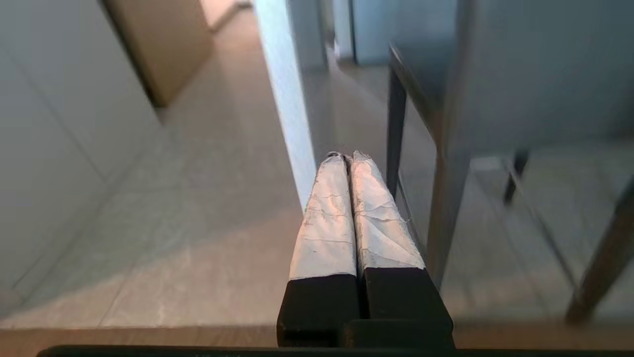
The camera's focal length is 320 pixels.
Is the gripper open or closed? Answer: The gripper is closed, or very nearly so.
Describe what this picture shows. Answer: A gripper with two pale, wrapped fingers points out over a tiled floor, with a white upright post and blurry metal furniture legs beyond it.
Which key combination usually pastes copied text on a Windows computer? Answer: Ctrl + V
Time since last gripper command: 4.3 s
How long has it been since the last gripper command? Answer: 4.3 s
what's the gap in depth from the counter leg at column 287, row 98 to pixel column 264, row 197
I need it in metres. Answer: 0.829 m
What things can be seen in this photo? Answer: There are two gripper fingers, a tiled floor, a white post, grey metal furniture with legs, pale panels and a brown panel.
